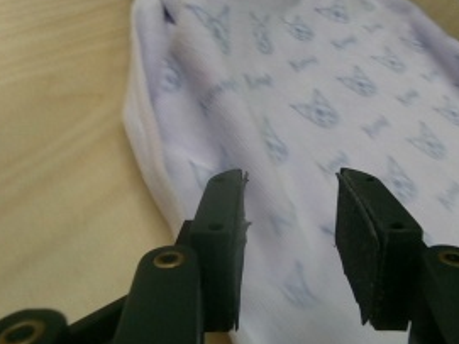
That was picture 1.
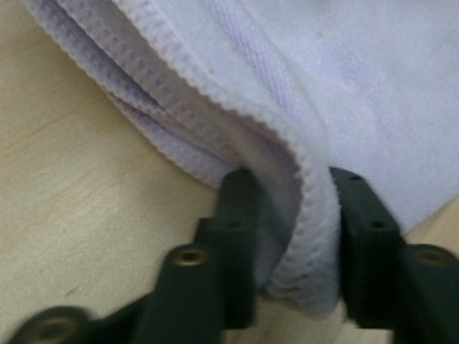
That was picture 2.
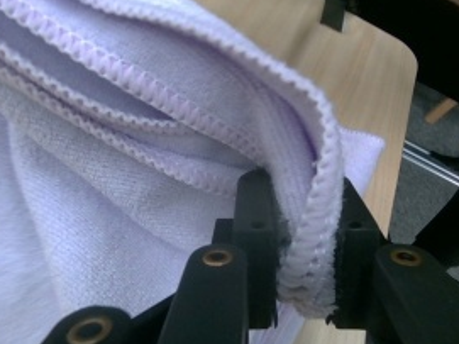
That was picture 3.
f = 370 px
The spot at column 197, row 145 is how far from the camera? ~13.0 cm.
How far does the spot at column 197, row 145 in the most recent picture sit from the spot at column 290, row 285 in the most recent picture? ~6.3 cm.
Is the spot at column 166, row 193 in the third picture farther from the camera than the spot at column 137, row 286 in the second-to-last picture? Yes.
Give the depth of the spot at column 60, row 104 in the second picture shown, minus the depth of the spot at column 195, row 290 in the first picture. 5.2 cm.
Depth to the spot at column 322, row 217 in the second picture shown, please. ~7.9 cm.
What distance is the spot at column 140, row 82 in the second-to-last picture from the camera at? ~9.4 cm.
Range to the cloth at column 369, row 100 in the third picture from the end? ~23.8 cm.
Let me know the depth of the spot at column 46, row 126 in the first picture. ~16.3 cm.
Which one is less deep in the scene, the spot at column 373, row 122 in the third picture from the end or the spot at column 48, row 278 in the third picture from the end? The spot at column 48, row 278 in the third picture from the end.
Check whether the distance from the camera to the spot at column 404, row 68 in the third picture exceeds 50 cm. No.
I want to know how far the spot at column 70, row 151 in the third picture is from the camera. ~14.5 cm.
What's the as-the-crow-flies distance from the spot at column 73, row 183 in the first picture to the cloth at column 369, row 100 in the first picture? ~18.5 cm.
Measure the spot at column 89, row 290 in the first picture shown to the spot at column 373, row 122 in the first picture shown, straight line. ~18.4 cm.
